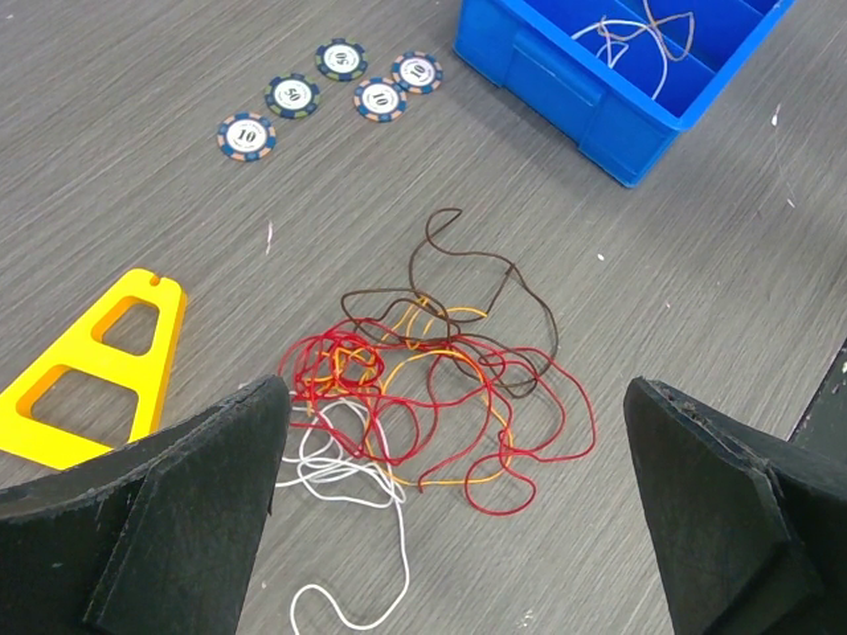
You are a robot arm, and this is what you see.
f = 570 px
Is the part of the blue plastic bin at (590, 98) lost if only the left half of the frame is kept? yes
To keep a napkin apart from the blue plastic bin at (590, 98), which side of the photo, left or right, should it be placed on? left
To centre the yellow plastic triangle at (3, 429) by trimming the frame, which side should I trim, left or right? right
